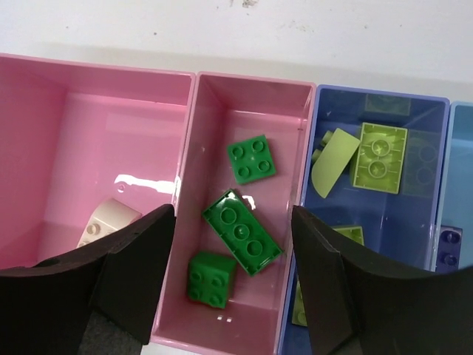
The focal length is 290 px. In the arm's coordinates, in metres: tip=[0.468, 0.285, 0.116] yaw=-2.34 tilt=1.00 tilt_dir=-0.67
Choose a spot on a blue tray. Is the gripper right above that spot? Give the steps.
Blue tray: pixel (347, 103)
Spot straight below the gripper: (251, 211)
Offset right in the image ≈ 0.068 m
Offset up in the image ≈ 0.070 m
Image right, in the arm's axes = (cos(yaw), sin(yaw)) = (cos(-2.34), sin(-2.34)) = (-0.696, -0.718)
Image up, in the arm's axes = (-sin(yaw), cos(yaw)) = (0.718, -0.696)
Move = offset right × image right + offset up × image up = 0.068 × (-0.696, -0.718) + 0.070 × (0.718, -0.696) = (0.003, -0.098) m
Target = tip + move = (0.468, 0.285) + (0.003, -0.098) = (0.471, 0.187) m
Length of the move = √(0.003² + (-0.098)²) = 0.098 m
Lined up (within 0.02 m)? 0.098 ≥ 0.02, so no
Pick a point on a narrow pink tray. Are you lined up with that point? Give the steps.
Narrow pink tray: pixel (222, 111)
Spot straight below the gripper: (251, 211)
Offset right in the image ≈ -0.025 m
Offset up in the image ≈ 0.082 m
Image right, in the arm's axes = (cos(yaw), sin(yaw)) = (cos(-2.34), sin(-2.34)) = (-0.696, -0.718)
Image up, in the arm's axes = (-sin(yaw), cos(yaw)) = (0.718, -0.696)
Move = offset right × image right + offset up × image up = -0.025 × (-0.696, -0.718) + 0.082 × (0.718, -0.696) = (0.076, -0.039) m
Target = tip + move = (0.468, 0.285) + (0.076, -0.039) = (0.544, 0.246) m
Length of the move = √(0.076² + (-0.039)²) = 0.085 m
Lined up (within 0.02 m)? 0.085 ≥ 0.02, so no
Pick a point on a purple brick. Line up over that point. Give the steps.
Purple brick: pixel (448, 248)
Spot straight below the gripper: (251, 211)
Offset right in the image ≈ 0.143 m
Offset up in the image ≈ -0.027 m
Image right, in the arm's axes = (cos(yaw), sin(yaw)) = (cos(-2.34), sin(-2.34)) = (-0.696, -0.718)
Image up, in the arm's axes = (-sin(yaw), cos(yaw)) = (0.718, -0.696)
Move = offset right × image right + offset up × image up = 0.143 × (-0.696, -0.718) + (-0.027) × (0.718, -0.696) = (-0.119, -0.084) m
Target = tip + move = (0.468, 0.285) + (-0.119, -0.084) = (0.349, 0.201) m
Length of the move = √((-0.119)² + (-0.084)²) = 0.146 m
Already lined up (within 0.02 m)? 0.146 ≥ 0.02, so no
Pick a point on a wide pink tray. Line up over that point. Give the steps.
Wide pink tray: pixel (89, 96)
Spot straight below the gripper: (251, 211)
Offset right in the image ≈ -0.150 m
Offset up in the image ≈ 0.104 m
Image right, in the arm's axes = (cos(yaw), sin(yaw)) = (cos(-2.34), sin(-2.34)) = (-0.696, -0.718)
Image up, in the arm's axes = (-sin(yaw), cos(yaw)) = (0.718, -0.696)
Move = offset right × image right + offset up × image up = -0.150 × (-0.696, -0.718) + 0.104 × (0.718, -0.696) = (0.179, 0.035) m
Target = tip + move = (0.468, 0.285) + (0.179, 0.035) = (0.647, 0.320) m
Length of the move = √(0.179² + 0.035²) = 0.182 m
Already lined up (within 0.02 m)? 0.182 ≥ 0.02, so no
